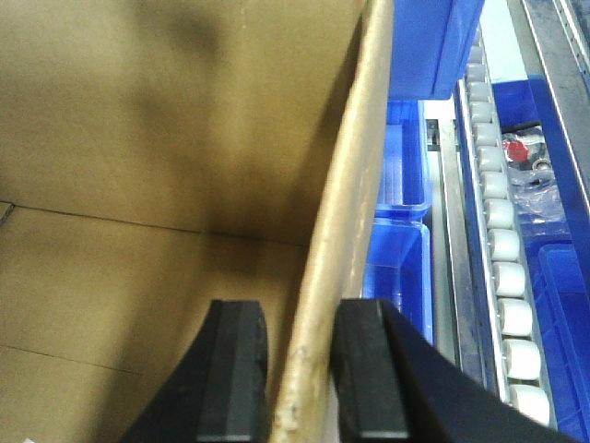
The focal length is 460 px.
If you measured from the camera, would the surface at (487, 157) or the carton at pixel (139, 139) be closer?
Looks like the carton at pixel (139, 139).
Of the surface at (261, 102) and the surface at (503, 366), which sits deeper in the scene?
That would be the surface at (503, 366).
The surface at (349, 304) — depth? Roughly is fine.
11 cm or so.
